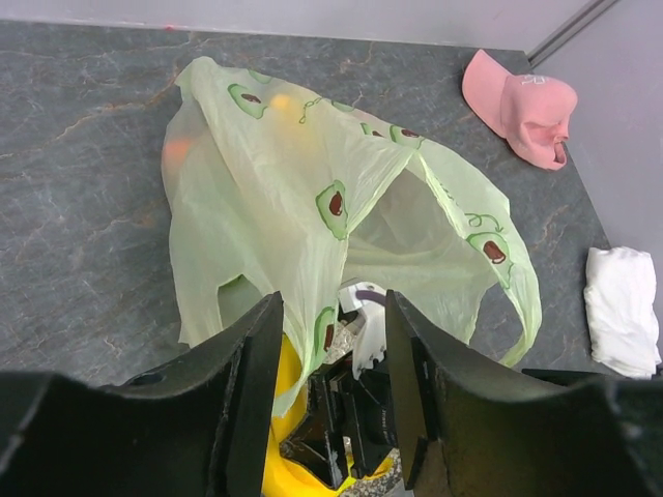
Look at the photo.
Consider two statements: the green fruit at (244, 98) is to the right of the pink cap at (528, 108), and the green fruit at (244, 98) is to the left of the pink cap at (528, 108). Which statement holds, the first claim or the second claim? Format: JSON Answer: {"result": "the second claim"}
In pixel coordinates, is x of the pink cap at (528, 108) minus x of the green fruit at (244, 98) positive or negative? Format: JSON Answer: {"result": "positive"}
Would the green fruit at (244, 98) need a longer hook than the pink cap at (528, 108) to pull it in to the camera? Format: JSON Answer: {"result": "no"}
